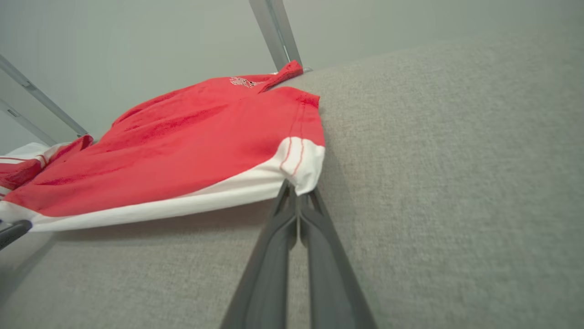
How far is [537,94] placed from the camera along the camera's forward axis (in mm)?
146

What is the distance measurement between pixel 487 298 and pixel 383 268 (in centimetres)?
4.1

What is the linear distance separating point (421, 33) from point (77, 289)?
2.304 feet

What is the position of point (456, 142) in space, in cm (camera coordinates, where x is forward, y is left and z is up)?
(14.1, -10.5, 1.3)

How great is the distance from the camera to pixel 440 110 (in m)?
0.16

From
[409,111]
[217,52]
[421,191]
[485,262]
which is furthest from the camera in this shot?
[217,52]

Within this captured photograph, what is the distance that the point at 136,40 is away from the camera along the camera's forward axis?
0.64 m

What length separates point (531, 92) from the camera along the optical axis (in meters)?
0.15

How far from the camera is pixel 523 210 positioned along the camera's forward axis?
0.10 metres

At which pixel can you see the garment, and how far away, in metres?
(182, 142), 0.211 metres

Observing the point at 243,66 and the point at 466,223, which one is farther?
the point at 243,66

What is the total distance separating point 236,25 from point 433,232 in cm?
62.8

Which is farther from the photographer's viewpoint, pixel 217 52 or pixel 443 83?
pixel 217 52

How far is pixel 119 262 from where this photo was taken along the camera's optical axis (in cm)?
16.5

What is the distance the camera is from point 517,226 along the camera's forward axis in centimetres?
10.0

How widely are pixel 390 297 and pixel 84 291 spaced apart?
0.21 metres

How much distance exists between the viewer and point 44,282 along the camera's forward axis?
0.599 feet

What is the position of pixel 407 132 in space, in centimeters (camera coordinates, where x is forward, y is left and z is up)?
(15.9, -8.3, 2.2)
